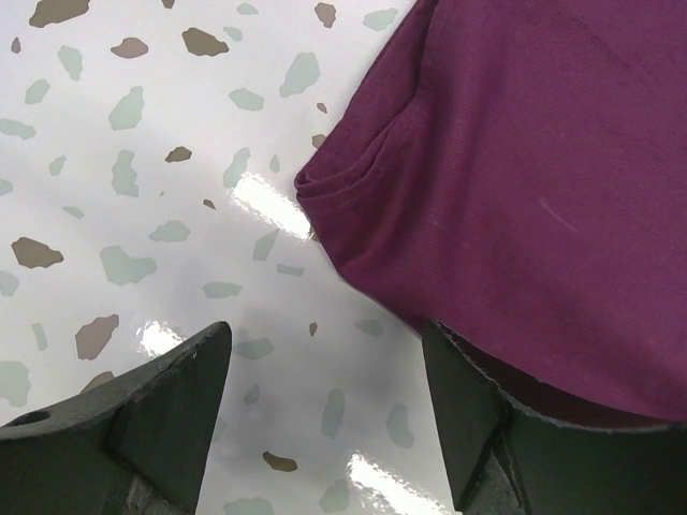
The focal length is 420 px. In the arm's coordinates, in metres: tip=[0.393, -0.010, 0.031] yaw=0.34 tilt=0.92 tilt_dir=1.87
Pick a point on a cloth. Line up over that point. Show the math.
Cloth: at (495, 188)
Spot straight below the gripper: (327, 326)
Gap right in the picture ≈ 0.066 m
Gap up in the picture ≈ 0.054 m
Picture right, in the arm's axes = (cos(yaw), sin(yaw)) = (cos(0.34), sin(0.34)) = (0.943, 0.333)
Picture up, in the arm's axes = (-sin(yaw), cos(yaw)) = (-0.333, 0.943)
Move = gap right * picture right + gap up * picture up = 0.066 * (0.943, 0.333) + 0.054 * (-0.333, 0.943) = (0.044, 0.073) m
Goal = tip + move = (0.393, -0.010) + (0.044, 0.073) = (0.437, 0.063) m
Length of the move = sqrt(0.044^2 + 0.073^2) = 0.085 m
Lined up to begin with (within 0.02 m)? 0.085 >= 0.02, so no
